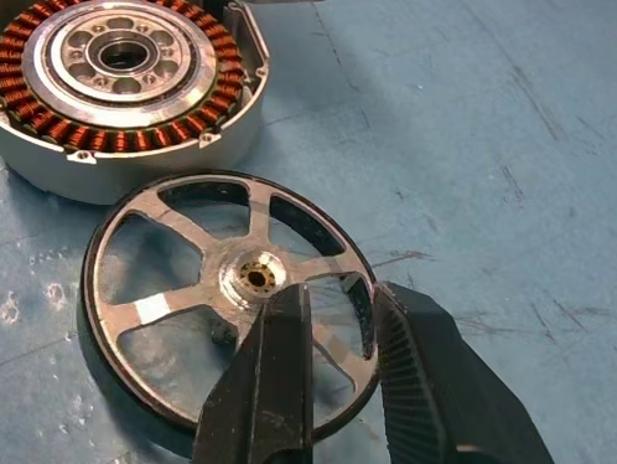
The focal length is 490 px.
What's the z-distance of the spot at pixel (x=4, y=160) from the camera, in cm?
about 16.3 centimetres
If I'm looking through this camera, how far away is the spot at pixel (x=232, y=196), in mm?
about 156 millimetres
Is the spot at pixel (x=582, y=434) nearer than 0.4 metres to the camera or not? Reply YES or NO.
YES
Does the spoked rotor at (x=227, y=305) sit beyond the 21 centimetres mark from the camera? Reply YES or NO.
NO
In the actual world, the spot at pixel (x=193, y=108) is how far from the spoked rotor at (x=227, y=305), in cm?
about 7.3 centimetres
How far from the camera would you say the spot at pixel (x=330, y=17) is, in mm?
about 235 millimetres
